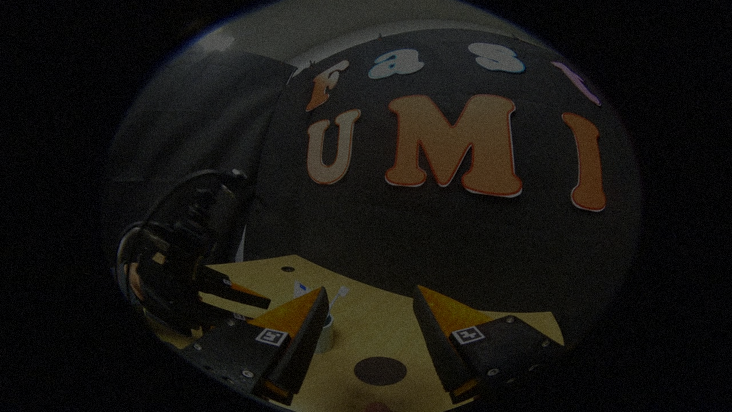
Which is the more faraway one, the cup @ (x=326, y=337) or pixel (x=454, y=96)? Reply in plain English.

Pixel (x=454, y=96), I'd say.

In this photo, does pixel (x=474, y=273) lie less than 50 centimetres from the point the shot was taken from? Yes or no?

Yes.

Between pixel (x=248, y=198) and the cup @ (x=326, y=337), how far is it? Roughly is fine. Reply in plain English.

About 90 centimetres, straight-line.

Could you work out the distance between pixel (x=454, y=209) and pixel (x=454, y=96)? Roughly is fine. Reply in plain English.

Looks like 36 centimetres.

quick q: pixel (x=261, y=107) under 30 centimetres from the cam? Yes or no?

No.

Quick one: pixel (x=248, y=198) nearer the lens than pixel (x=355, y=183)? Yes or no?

No.

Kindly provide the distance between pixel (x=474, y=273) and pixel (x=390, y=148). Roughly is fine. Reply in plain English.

Close to 44 centimetres.

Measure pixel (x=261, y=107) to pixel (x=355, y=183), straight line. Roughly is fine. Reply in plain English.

Looks like 84 centimetres.

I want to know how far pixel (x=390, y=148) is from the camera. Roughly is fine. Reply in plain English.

The camera is 49 centimetres from pixel (x=390, y=148).

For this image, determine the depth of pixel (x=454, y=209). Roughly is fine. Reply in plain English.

Estimated at 40 centimetres.

